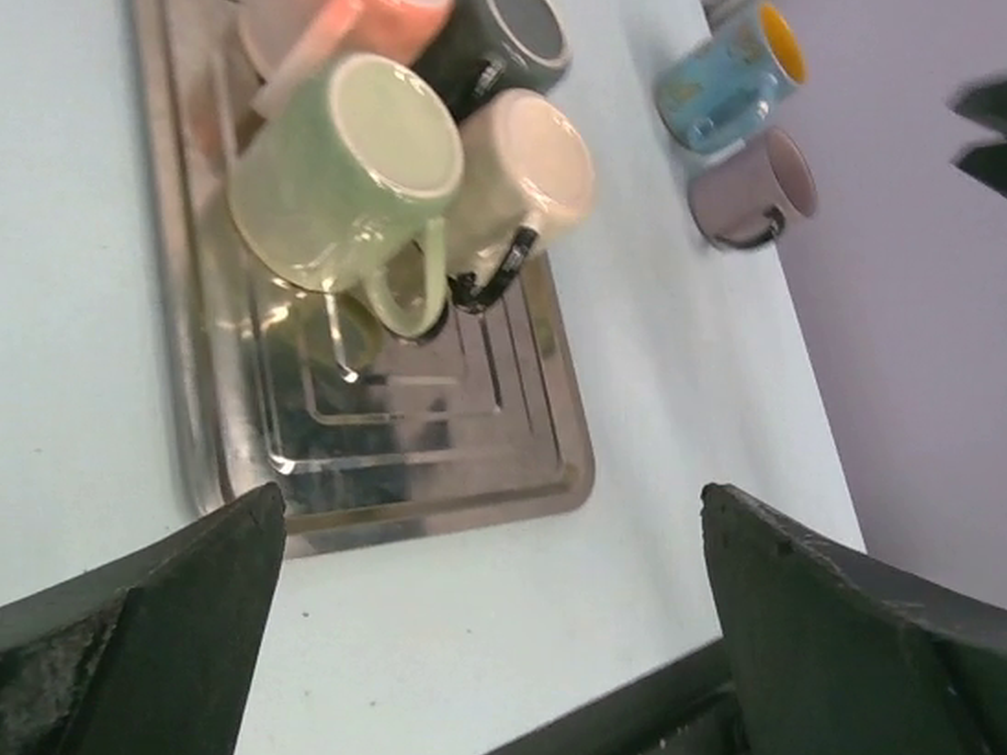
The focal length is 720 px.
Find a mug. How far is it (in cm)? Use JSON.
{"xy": [719, 94], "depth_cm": 65.0}
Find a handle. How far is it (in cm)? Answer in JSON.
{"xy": [335, 21], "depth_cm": 33.8}
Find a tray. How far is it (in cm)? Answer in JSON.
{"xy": [392, 439], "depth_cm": 38.0}
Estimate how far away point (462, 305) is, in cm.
42.6
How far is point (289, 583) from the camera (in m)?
0.32
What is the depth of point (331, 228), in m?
0.33
